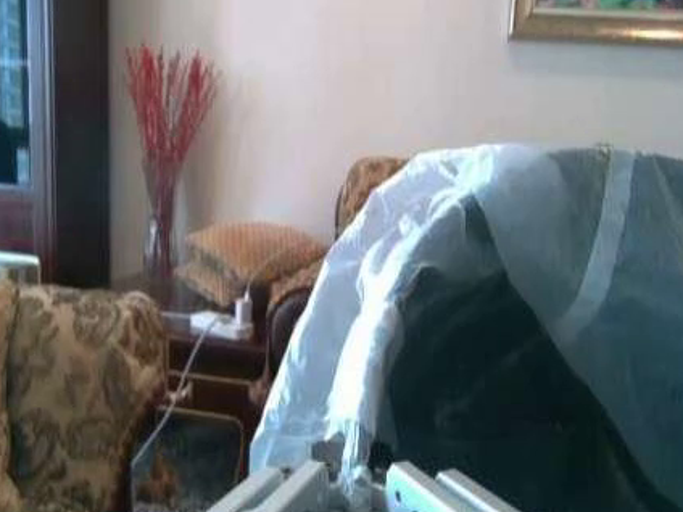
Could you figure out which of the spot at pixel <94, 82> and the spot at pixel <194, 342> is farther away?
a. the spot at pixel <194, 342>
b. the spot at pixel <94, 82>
b
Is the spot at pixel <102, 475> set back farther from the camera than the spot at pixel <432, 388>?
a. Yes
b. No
a
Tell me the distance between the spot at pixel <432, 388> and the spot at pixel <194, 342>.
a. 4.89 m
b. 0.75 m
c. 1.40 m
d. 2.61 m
c
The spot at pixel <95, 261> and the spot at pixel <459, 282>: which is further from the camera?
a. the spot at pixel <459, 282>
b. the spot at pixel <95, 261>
b
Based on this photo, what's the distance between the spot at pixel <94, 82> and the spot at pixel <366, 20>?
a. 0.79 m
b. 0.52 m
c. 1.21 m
c
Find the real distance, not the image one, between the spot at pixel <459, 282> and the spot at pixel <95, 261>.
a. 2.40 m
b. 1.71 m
a
